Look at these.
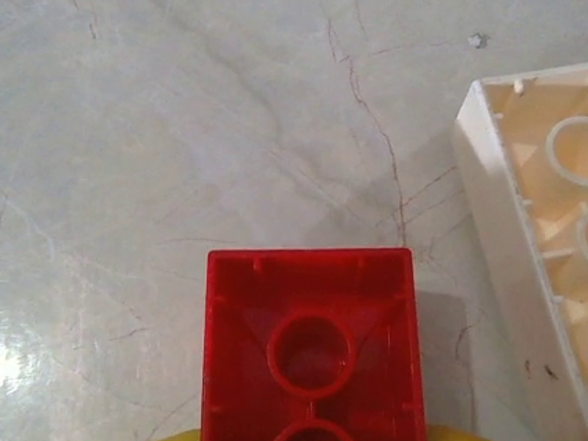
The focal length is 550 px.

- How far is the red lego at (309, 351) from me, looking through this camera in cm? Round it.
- 9 centimetres
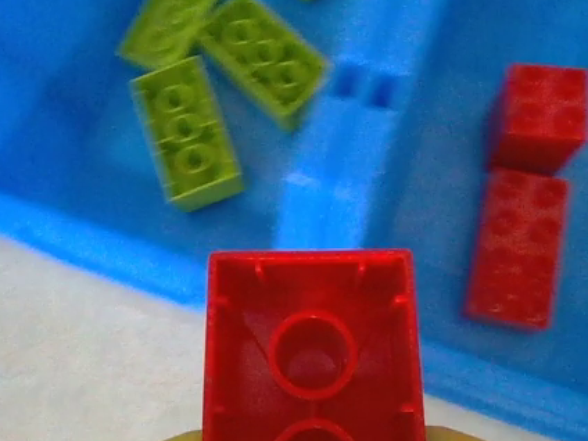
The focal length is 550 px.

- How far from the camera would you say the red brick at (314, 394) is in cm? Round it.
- 8 centimetres
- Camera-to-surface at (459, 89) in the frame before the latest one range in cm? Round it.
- 12 centimetres
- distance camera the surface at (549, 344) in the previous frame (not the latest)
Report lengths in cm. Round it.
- 8 centimetres
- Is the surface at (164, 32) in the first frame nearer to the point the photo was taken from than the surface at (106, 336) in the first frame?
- No
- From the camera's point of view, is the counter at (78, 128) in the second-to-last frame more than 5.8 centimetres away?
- Yes
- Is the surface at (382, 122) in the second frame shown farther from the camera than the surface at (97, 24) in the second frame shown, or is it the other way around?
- The surface at (97, 24) in the second frame shown
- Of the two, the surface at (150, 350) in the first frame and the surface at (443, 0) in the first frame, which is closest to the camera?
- The surface at (150, 350) in the first frame
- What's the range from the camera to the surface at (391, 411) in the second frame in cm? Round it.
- 8 centimetres
